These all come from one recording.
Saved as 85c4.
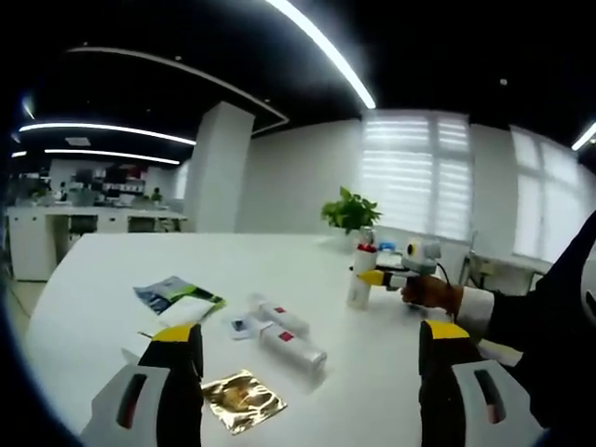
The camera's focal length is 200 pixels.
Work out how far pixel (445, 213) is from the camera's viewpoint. Depth: 1993 millimetres.
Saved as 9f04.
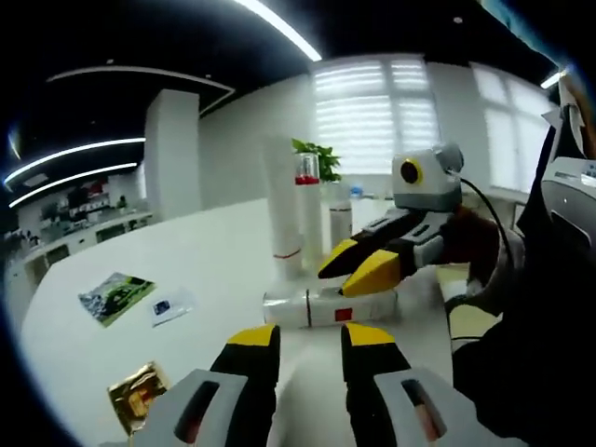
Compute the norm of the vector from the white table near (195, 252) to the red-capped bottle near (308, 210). roughly 274 millimetres
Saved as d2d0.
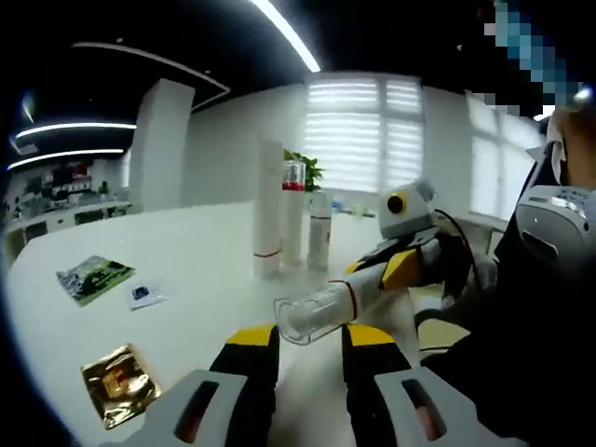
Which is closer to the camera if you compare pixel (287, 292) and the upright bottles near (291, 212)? The closer one is pixel (287, 292).
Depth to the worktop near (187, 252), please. It's 332 millimetres away.
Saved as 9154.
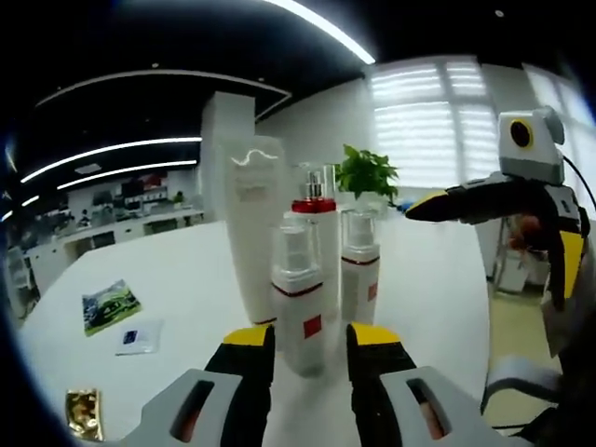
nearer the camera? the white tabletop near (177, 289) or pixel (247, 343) Pixel (247, 343), by the look of it.
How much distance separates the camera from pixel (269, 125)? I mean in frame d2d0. Pixel (269, 125) sits about 2623 millimetres away.
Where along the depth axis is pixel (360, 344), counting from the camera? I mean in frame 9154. Its depth is about 80 millimetres.
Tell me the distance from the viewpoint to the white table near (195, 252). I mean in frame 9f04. About 386 millimetres.
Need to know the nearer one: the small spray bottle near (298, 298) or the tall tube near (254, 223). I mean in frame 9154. Should be the small spray bottle.
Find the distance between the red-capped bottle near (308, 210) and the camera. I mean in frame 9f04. 296 millimetres from the camera.
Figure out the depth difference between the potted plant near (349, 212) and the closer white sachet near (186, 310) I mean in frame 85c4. The potted plant near (349, 212) sits 878 millimetres further back.
